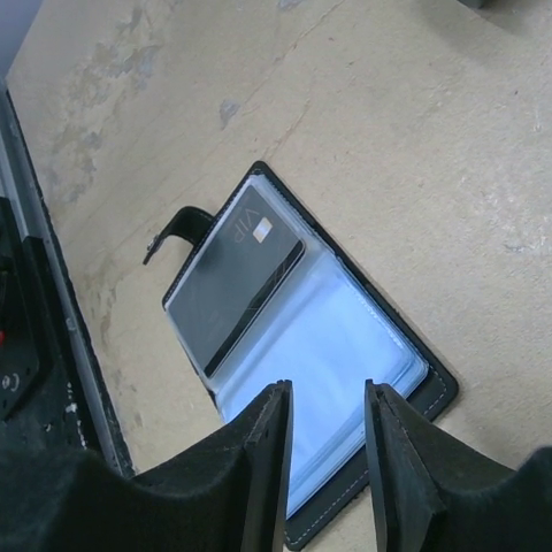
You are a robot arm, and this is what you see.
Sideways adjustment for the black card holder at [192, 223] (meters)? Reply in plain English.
0.080 m to the left, roughly.

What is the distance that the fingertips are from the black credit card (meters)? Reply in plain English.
Around 0.112 m, I'd say.

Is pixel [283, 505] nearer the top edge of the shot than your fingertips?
No.

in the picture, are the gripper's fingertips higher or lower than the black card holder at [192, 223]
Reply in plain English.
The gripper's fingertips are lower in the picture.

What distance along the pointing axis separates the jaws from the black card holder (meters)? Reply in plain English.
0.139 m forward.

